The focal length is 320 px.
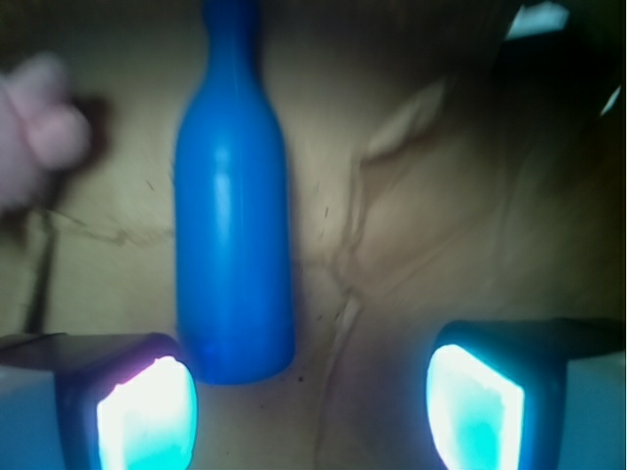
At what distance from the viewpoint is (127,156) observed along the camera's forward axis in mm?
105

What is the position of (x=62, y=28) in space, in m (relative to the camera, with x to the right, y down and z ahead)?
(-0.083, -0.074, 0.103)

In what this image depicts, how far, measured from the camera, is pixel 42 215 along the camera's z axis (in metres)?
0.10

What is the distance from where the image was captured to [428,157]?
9.9 cm

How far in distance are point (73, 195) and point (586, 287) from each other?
169 millimetres

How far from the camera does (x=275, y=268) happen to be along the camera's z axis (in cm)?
8.3

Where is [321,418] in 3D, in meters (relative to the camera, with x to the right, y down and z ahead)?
(0.008, 0.056, 0.099)

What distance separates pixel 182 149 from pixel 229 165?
0.02 m

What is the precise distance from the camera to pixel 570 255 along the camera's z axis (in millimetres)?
95

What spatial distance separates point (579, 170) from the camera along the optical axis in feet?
0.32

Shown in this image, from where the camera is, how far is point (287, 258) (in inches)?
3.44

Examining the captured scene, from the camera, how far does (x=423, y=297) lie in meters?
0.10

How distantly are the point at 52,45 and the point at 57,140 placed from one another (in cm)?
4.5

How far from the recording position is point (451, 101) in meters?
0.10

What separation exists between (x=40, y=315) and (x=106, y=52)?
0.306ft

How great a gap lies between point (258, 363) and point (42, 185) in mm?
87

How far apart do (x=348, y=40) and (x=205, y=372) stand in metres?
0.11

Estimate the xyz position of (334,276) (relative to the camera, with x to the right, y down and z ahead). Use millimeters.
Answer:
(11, 12, 101)
